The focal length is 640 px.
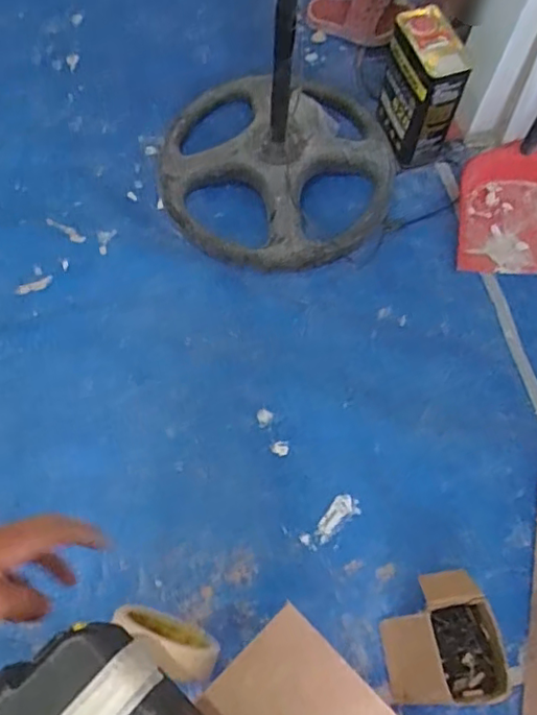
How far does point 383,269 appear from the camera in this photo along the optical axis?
1.209m

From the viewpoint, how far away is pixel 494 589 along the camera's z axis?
1011mm

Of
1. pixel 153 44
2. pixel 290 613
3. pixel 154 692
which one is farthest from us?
pixel 153 44

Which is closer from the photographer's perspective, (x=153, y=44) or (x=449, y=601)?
(x=449, y=601)

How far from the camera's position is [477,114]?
1.239 m

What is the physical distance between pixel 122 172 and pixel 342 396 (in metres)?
0.644

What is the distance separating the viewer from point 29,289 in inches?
47.31

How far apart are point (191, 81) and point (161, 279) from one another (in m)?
0.460

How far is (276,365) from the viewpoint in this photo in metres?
1.143

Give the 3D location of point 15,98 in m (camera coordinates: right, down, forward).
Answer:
(-0.551, -0.563, 1.385)

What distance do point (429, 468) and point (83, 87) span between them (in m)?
1.076

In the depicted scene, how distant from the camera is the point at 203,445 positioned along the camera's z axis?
1095 millimetres

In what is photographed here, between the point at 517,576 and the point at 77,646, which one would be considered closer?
the point at 77,646

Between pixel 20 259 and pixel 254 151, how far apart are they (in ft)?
1.626

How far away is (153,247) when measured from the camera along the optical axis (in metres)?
1.224

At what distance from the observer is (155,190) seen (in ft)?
4.138

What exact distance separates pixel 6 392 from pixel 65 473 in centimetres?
18.0

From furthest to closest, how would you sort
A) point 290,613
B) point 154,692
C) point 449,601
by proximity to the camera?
1. point 449,601
2. point 290,613
3. point 154,692

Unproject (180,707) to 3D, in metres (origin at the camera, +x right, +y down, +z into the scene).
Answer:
(-0.057, 0.228, 0.410)

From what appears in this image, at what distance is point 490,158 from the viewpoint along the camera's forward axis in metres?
1.264

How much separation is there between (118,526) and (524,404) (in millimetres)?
724

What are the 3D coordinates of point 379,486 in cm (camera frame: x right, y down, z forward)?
(18.6, 21.7, 106.8)

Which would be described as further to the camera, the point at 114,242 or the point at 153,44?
the point at 153,44
